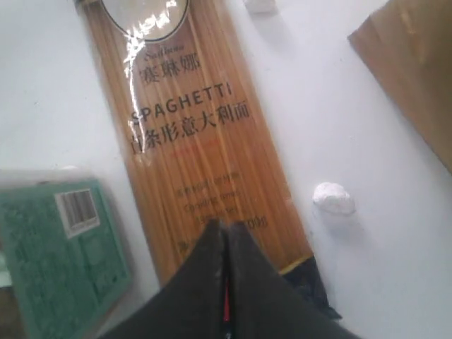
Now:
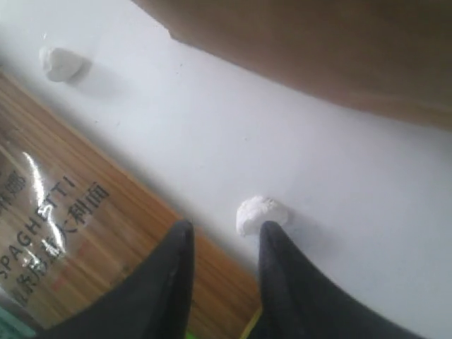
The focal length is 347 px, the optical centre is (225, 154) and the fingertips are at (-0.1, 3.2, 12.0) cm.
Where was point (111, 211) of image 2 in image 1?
[245, 129]
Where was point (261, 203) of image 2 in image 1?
[339, 191]
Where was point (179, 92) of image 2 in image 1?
[327, 77]
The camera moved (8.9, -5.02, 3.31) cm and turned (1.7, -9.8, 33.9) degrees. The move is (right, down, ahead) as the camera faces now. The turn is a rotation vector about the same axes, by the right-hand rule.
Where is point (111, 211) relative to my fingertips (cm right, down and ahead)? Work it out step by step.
Match in image 1: (245, 129)
Lens distortion: small
With the camera's turn undone = (245, 129) rotated by (-1.7, 9.8, -33.9) degrees = (287, 114)
Parallax in x = 287 - 111 = 176 px
Pixels from centre = 287 - 225 = 62 px
Depth = (focal length · move right - pixels from centre · move ahead) / parallax = (347 · 8.9 - 62 · 3.31) / 176 = (3088.3 - 205.22) / 176 = 2883.08 / 176 = 16.4 cm
Right of the camera = (x - centre x) · depth / focal length = (111 - 225) · 16.4 / 347 = -5.4 cm
Down from the camera = (y - centre y) · depth / focal length = (211 - 154) · 16.4 / 347 = 2.7 cm
Offset = (right, down, depth) - fingertips = (-5.4, 2.7, 16.4) - (-0.1, 3.2, 12.0) = (-5.3, -0.5, 4.4) cm
Between the fingers? no
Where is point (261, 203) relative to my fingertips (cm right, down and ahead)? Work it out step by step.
Match in image 1: (339, 191)
Lens distortion: small
With the camera's turn undone = (339, 191) rotated by (-1.7, 9.8, -33.9) degrees = (411, 111)
Parallax in x = 411 - 261 = 150 px
Pixels from centre = 411 - 225 = 186 px
Depth = (focal length · move right - pixels from centre · move ahead) / parallax = (347 · 8.9 - 186 · 3.31) / 150 = (3088.3 - 615.66) / 150 = 2472.64 / 150 = 16.5 cm
Right of the camera = (x - centre x) · depth / focal length = (261 - 225) · 16.5 / 347 = 1.7 cm
Down from the camera = (y - centre y) · depth / focal length = (203 - 154) · 16.5 / 347 = 2.3 cm
Offset = (right, down, depth) - fingertips = (1.7, 2.3, 16.5) - (-0.1, 3.2, 12.0) = (1.8, -0.9, 4.5) cm
Between the fingers? no
